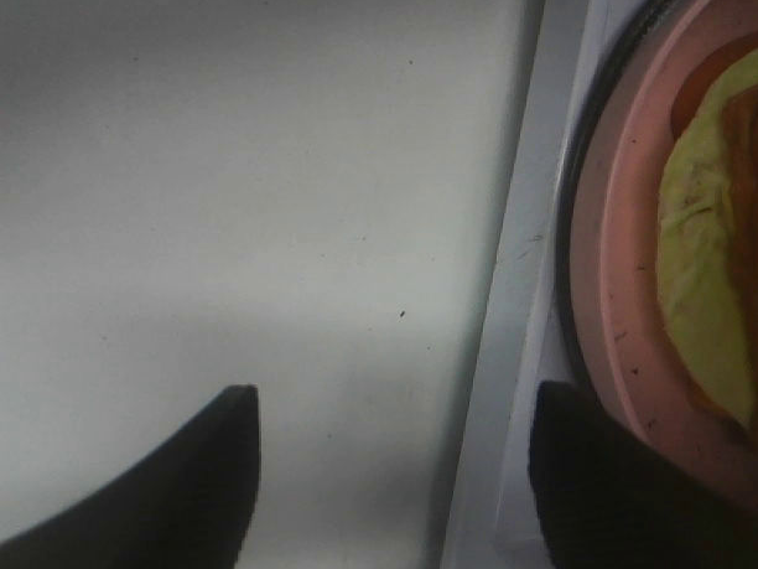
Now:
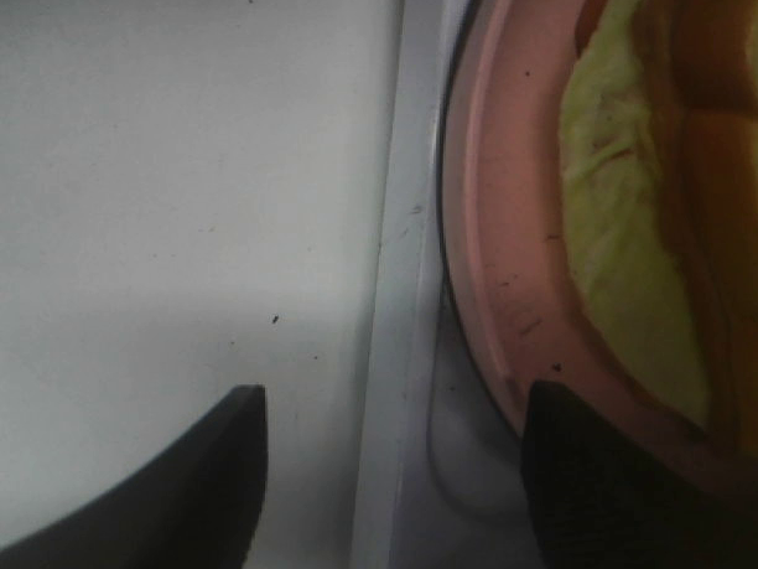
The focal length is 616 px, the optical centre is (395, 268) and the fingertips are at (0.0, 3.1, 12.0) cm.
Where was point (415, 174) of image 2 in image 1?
[539, 208]
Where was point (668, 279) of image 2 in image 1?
[731, 309]
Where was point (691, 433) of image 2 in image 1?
[734, 435]
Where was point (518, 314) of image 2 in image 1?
[611, 325]
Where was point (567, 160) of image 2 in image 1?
[665, 211]
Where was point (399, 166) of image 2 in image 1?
[520, 200]
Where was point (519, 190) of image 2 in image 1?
[622, 229]
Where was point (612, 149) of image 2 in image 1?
[699, 206]
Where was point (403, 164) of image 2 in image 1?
[525, 199]
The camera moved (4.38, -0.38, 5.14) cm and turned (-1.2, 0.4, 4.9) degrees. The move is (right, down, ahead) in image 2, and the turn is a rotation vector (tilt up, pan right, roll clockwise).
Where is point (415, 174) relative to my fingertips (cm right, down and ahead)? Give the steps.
In image 1: (539, 208)
Lens distortion: small
With the camera's turn undone = (539, 208) rotated by (1.2, -0.4, -4.9) degrees = (529, 183)
Shift in x = 529 - 415 = 114 px
Pixels from centre = 529 - 395 = 134 px
Depth = (focal length * move right - pixels from centre * move ahead) / shift = (616 * 4.38 - 134 * 5.14) / 114 = (2698.08 - 688.76) / 114 = 2009.32 / 114 = 17.6 cm
Right of the camera = (x - centre x) * depth / focal length = (415 - 395) * 17.6 / 616 = 0.6 cm
Down from the camera = (y - centre y) * depth / focal length = (174 - 268) * 17.6 / 616 = -2.7 cm
Offset = (right, down, depth) - fingertips = (0.6, -2.7, 17.6) - (0.0, 3.1, 12.0) = (0.6, -5.8, 5.6) cm
Between the fingers? no
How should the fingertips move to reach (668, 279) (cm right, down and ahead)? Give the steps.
In image 1: (731, 309)
Lens distortion: small
With the camera's turn undone = (731, 309) rotated by (1.2, -0.4, -4.9) degrees = (727, 267)
Shift in x = 727 - 668 = 59 px
Pixels from centre = 727 - 395 = 332 px
Depth = (focal length * move right - pixels from centre * move ahead) / shift = (616 * 4.38 - 332 * 5.14) / 59 = (2698.08 - 1706.48) / 59 = 991.6 / 59 = 16.8 cm
Right of the camera = (x - centre x) * depth / focal length = (668 - 395) * 16.8 / 616 = 7.4 cm
Down from the camera = (y - centre y) * depth / focal length = (279 - 268) * 16.8 / 616 = 0.3 cm
Offset = (right, down, depth) - fingertips = (7.4, 0.3, 16.8) - (0.0, 3.1, 12.0) = (7.4, -2.8, 4.8) cm
Between the fingers? no
